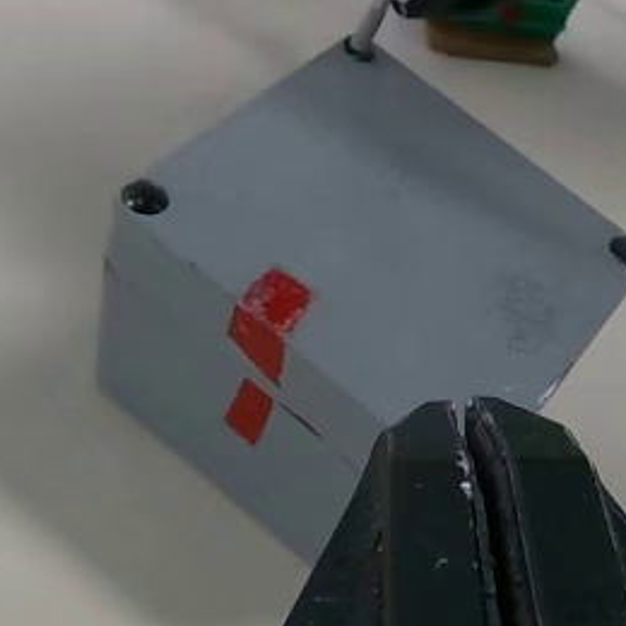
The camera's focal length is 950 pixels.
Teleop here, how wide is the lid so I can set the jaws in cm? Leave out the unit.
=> 7.5
